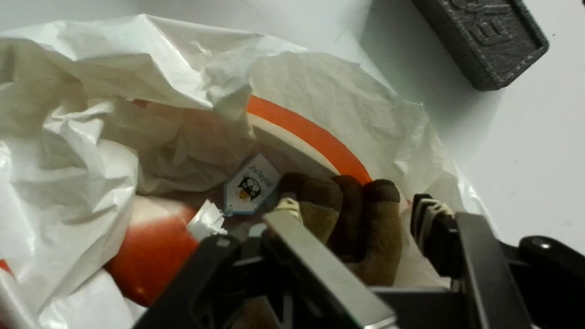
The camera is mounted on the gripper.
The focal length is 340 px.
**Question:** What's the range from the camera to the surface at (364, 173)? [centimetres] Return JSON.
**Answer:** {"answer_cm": 22.0}

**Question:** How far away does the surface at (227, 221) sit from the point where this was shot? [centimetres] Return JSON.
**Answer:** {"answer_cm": 24.4}

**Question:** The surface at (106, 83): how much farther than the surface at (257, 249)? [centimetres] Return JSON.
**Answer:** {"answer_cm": 5.8}

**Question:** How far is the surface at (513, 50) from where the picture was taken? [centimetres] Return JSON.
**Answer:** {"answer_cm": 25.0}

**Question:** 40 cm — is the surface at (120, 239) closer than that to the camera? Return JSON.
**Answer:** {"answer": true}

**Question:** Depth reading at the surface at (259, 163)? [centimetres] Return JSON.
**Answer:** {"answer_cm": 23.2}

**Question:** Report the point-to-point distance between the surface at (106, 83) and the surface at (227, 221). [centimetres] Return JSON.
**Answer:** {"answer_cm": 11.8}

